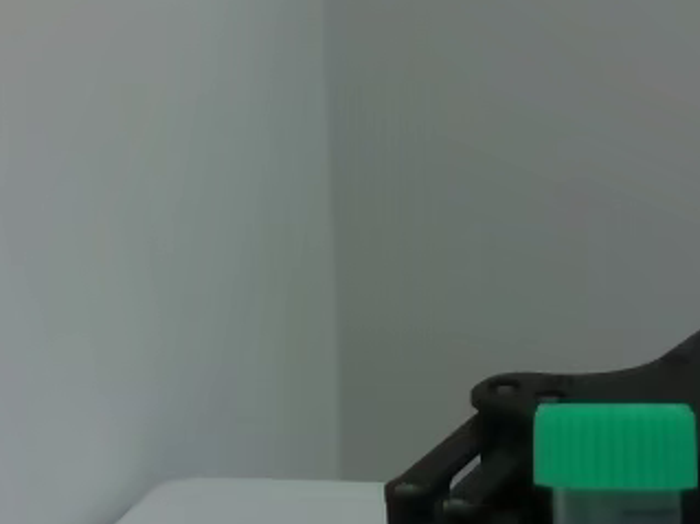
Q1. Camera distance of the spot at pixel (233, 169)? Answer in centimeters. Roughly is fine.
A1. Roughly 88cm from the viewpoint.

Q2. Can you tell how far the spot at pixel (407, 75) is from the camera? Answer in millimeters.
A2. It's 1039mm away.

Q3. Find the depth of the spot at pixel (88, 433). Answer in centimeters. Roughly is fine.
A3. 70cm, roughly.

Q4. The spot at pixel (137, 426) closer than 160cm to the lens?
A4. Yes

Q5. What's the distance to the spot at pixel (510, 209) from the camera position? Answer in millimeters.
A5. Roughly 1043mm from the viewpoint.

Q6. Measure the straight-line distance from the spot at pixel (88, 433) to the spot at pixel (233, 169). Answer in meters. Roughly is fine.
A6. Just about 0.24m.

